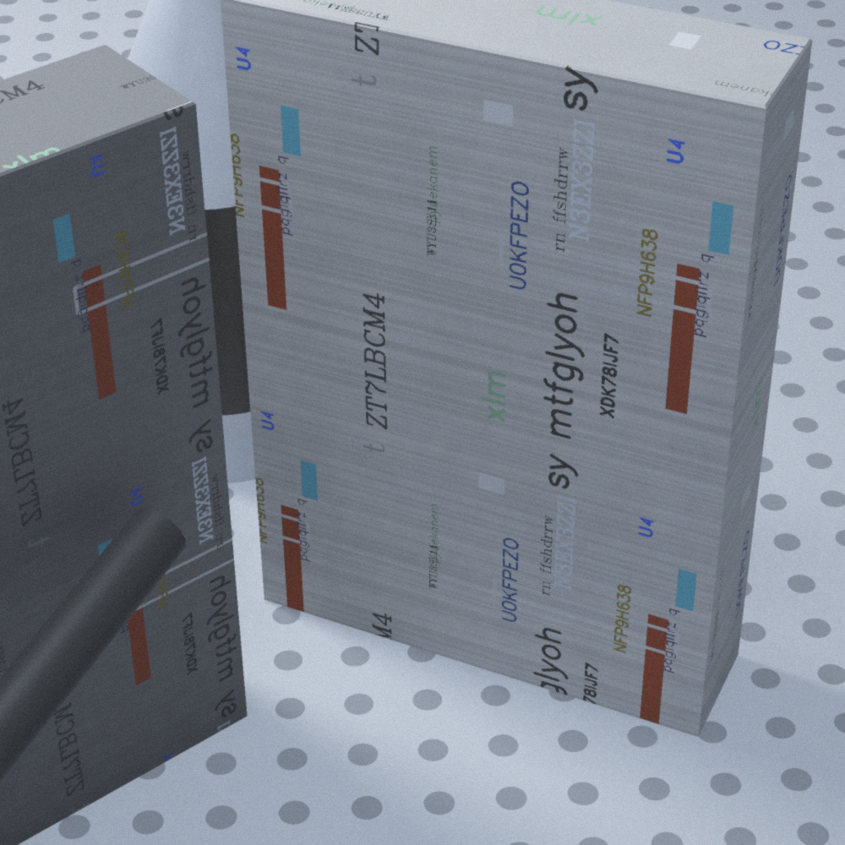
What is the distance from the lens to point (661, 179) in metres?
0.679

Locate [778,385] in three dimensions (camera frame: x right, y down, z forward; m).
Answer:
(0.178, -0.018, 1.013)

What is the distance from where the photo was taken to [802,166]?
1185 mm

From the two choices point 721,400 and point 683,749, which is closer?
point 721,400

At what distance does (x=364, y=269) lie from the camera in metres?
0.757

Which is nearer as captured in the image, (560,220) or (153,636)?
(560,220)

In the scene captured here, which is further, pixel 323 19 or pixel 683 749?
pixel 683 749

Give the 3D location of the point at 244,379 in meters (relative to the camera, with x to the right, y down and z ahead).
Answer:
(-0.081, -0.019, 0.920)

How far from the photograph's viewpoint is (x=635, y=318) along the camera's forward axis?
28.18 inches

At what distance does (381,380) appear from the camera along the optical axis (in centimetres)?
78.5

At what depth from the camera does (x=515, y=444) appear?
2.538 ft

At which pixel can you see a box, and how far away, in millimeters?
(515, 326), 741 millimeters

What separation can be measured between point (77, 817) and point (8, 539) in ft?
0.479

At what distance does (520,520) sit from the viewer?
2.608ft

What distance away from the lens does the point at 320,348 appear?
78.9 centimetres

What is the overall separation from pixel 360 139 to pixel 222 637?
0.208 meters

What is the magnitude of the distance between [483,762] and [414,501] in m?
0.108
